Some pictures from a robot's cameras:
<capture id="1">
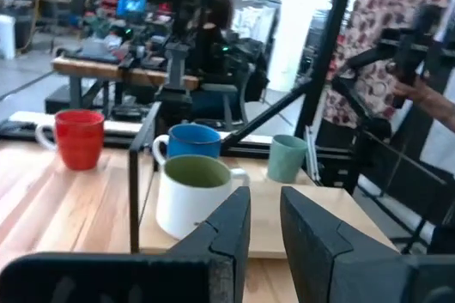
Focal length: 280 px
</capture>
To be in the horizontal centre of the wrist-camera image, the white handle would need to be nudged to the right.
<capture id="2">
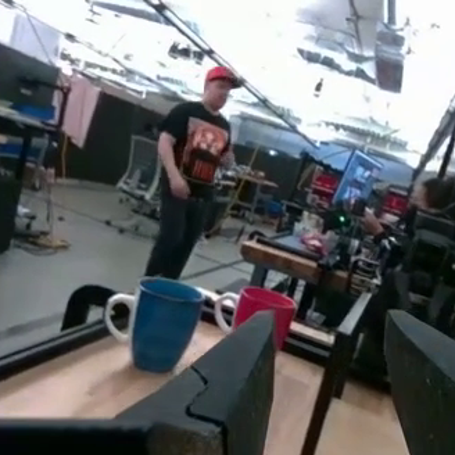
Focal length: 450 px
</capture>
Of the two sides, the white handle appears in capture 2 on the left.
